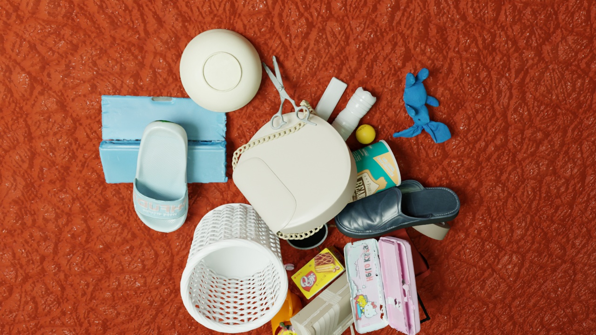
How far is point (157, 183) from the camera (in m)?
0.746
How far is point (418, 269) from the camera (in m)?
0.896
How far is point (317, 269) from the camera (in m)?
0.914
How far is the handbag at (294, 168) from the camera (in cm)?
78.7
